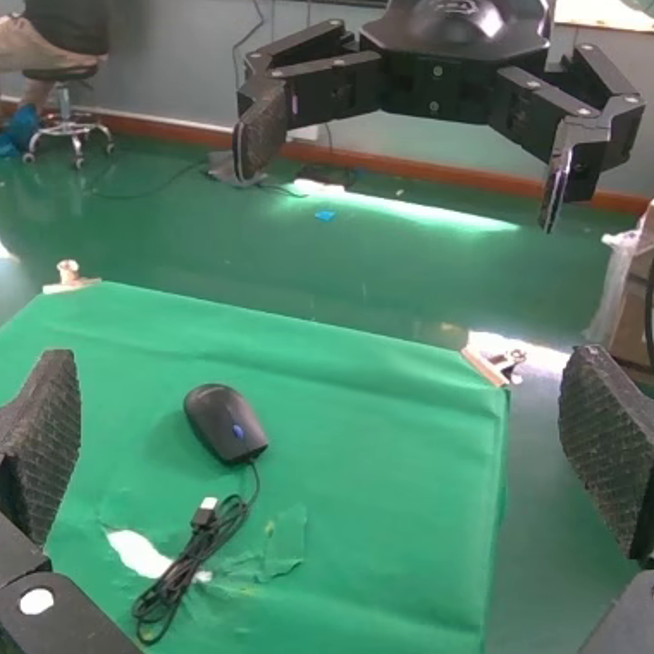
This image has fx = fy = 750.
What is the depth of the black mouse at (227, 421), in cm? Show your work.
Real span ≈ 5.9 cm
Edges: (199, 441), (251, 406)
Span in the image = √((251 − 199)² + (441 − 406)²) = 63 px
Distance from the camera = focal length × real span / span in the image = 750 × 5.9 / 63 = 70.2 cm
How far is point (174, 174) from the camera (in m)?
2.94
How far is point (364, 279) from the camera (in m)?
2.30
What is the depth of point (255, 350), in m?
0.84
